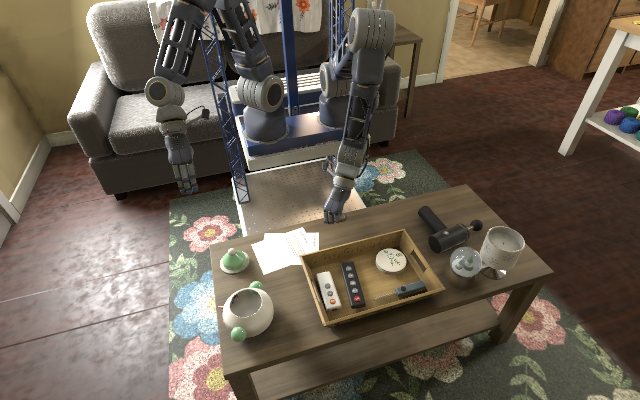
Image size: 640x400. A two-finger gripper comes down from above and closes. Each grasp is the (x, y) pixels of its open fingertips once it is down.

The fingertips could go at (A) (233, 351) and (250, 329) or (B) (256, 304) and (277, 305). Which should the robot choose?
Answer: B

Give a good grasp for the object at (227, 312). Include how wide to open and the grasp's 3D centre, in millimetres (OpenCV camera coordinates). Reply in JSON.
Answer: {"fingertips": [[255, 304], [279, 307]], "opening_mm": 66, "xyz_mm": [-144, 289, 983]}

